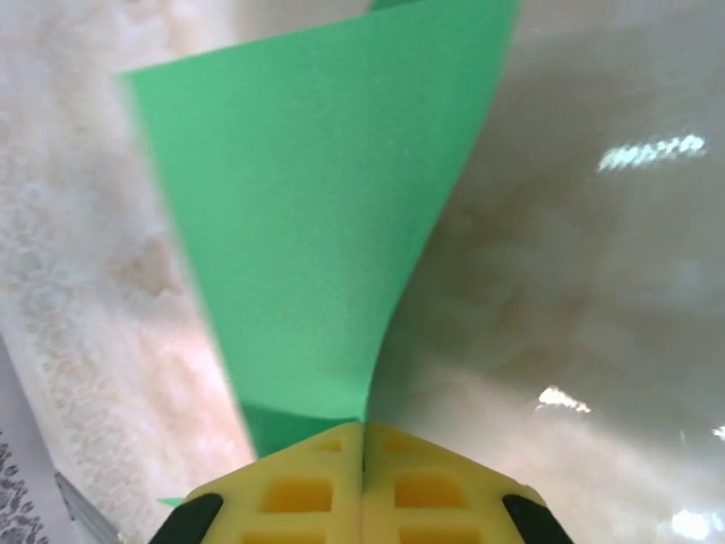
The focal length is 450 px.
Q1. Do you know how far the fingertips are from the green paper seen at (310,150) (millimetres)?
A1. The distance separating the green paper seen at (310,150) from the fingertips is 72mm.

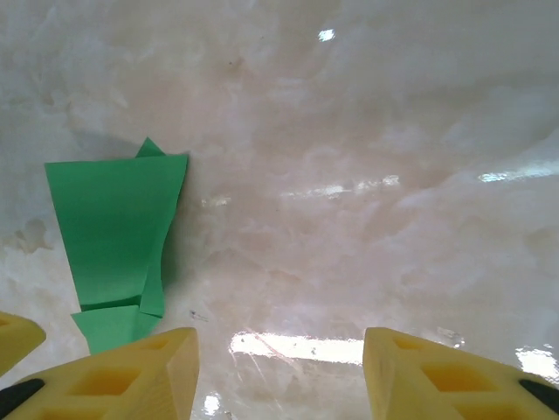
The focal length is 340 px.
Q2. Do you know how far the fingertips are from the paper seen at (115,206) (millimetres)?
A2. The distance separating the paper seen at (115,206) from the fingertips is 163mm.

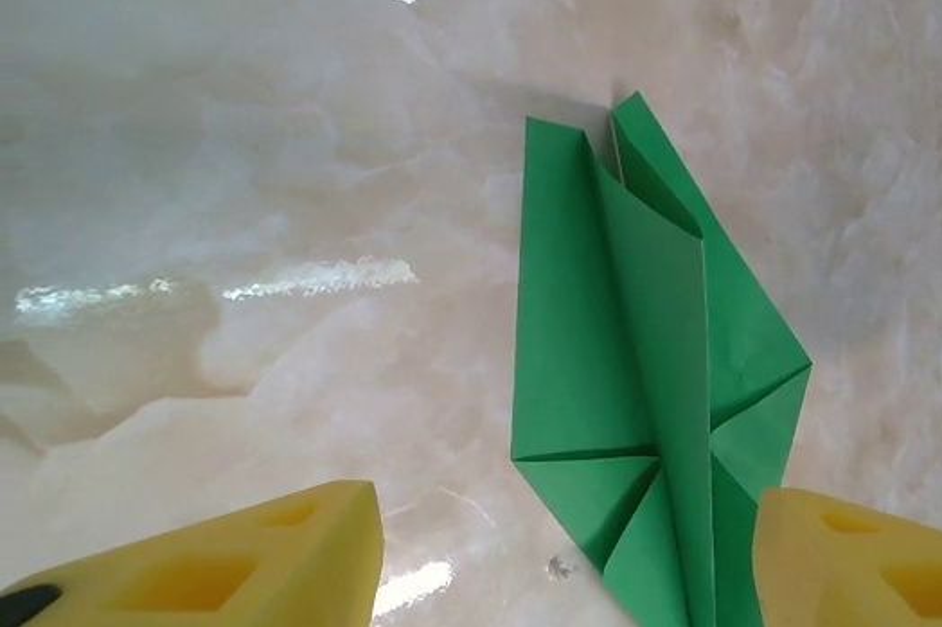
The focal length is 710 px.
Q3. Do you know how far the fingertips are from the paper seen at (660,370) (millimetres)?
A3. The distance separating the paper from the fingertips is 116mm.

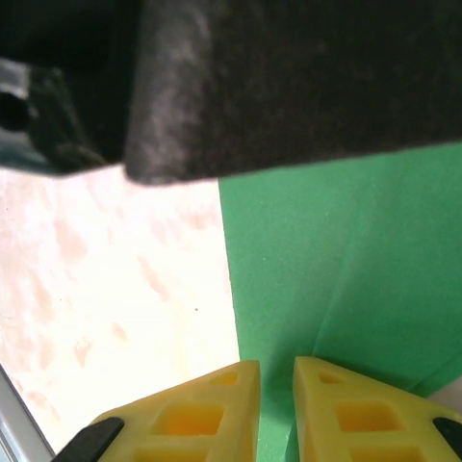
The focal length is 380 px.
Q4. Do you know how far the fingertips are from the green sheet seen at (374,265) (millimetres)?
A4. The distance separating the green sheet seen at (374,265) from the fingertips is 38mm.

